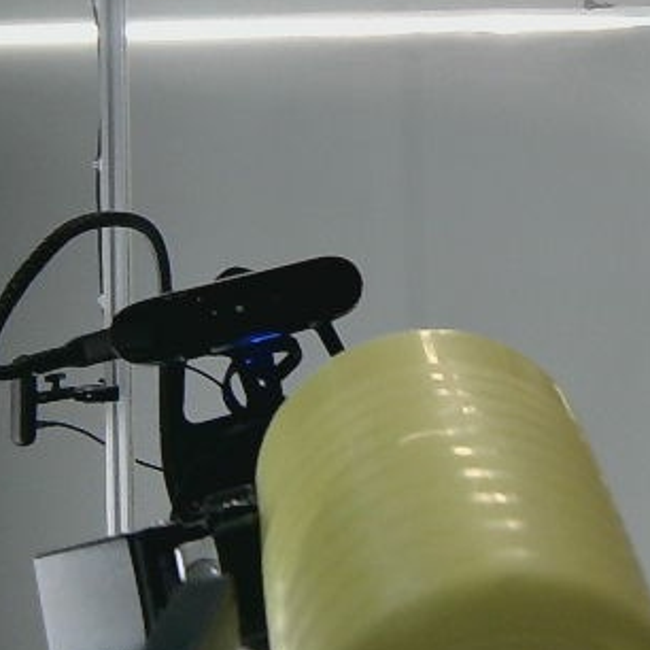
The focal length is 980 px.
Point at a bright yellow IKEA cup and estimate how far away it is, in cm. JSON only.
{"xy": [462, 604], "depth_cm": 13.9}
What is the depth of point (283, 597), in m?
0.16
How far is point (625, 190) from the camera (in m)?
2.10
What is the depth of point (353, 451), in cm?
17.5
